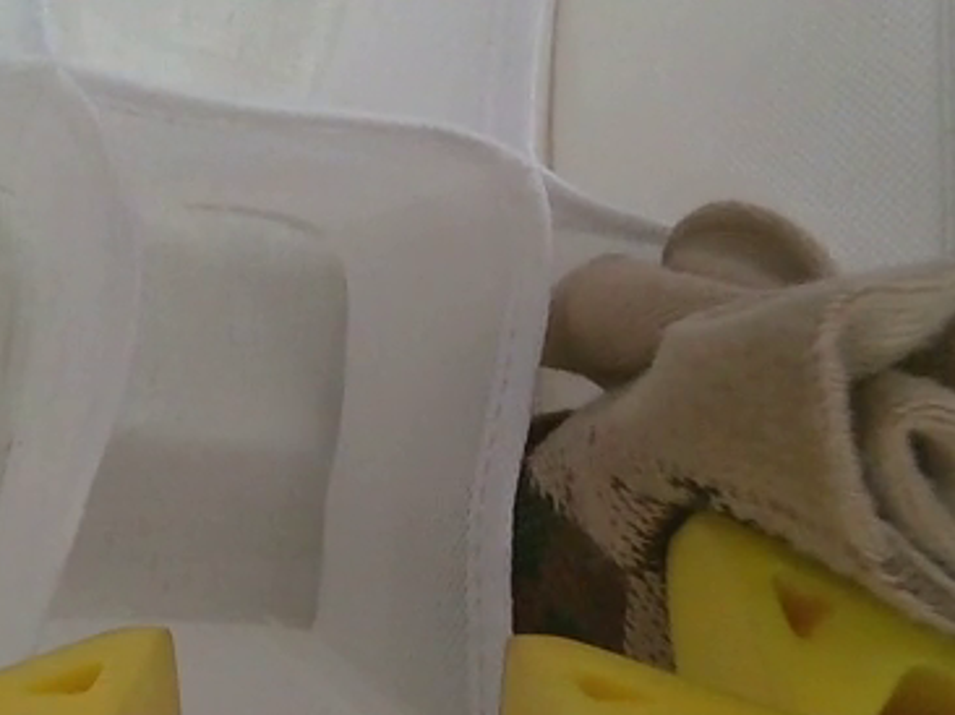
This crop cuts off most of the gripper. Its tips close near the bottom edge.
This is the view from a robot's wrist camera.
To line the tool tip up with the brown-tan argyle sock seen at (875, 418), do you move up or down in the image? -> Nudge it up.
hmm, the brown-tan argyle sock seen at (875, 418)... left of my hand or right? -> Right!
